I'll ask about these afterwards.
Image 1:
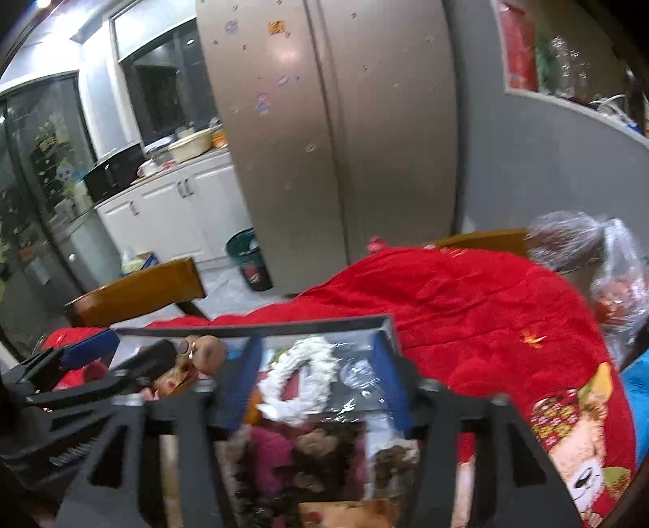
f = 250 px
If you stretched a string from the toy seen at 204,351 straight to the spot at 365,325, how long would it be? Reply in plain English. Just about 13.8 centimeters.
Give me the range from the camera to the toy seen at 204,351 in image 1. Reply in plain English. About 19.0 centimeters from the camera.
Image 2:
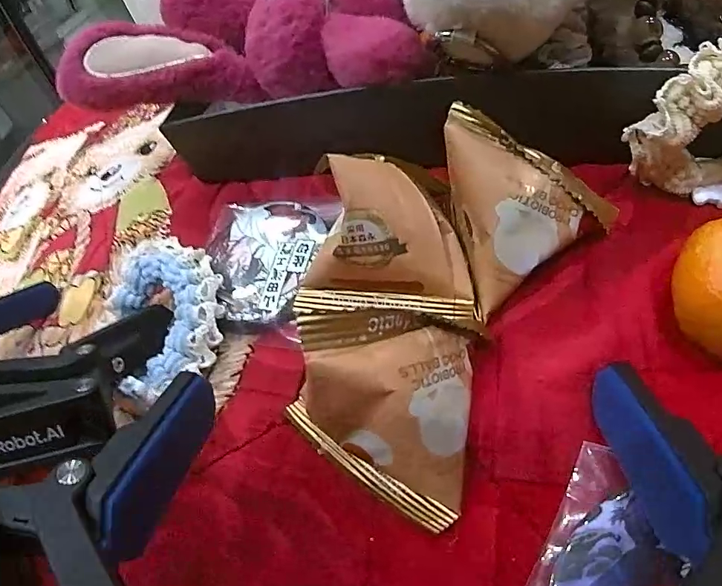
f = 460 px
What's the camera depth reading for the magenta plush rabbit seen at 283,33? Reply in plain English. Its depth is about 16.6 centimeters.
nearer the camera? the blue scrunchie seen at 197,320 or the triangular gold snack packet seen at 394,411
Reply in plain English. That would be the triangular gold snack packet.
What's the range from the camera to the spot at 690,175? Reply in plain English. The spot at 690,175 sits about 11.7 centimeters away.
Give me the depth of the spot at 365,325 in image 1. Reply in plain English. 19.7 centimeters.
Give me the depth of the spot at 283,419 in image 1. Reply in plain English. About 14.5 centimeters from the camera.
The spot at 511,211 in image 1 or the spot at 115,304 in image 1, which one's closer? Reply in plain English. The spot at 115,304 in image 1 is nearer the lens.
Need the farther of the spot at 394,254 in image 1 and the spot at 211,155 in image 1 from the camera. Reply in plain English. Probably the spot at 211,155 in image 1.
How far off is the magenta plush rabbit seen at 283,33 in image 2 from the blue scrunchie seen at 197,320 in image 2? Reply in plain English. Looks like 12.0 centimeters.
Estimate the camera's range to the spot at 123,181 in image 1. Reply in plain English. 122.5 centimeters from the camera.
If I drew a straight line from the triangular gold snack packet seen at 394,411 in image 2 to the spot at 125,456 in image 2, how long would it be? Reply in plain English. About 5.7 centimeters.
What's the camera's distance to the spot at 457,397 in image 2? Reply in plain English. Its depth is about 10.6 centimeters.
